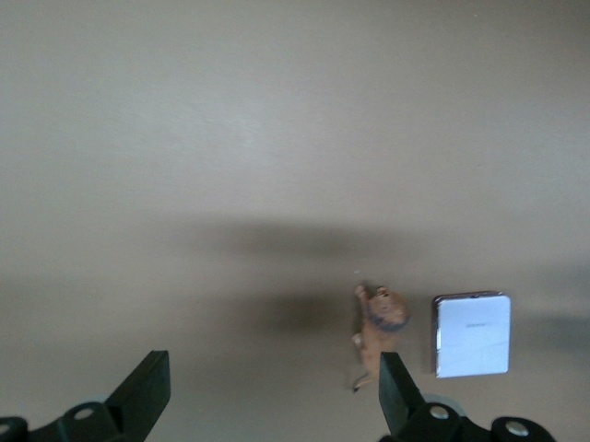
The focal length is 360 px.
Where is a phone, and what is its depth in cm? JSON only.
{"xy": [470, 321], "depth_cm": 36.2}
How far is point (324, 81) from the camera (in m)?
0.327
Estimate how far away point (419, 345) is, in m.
0.374
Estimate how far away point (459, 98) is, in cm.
34.0
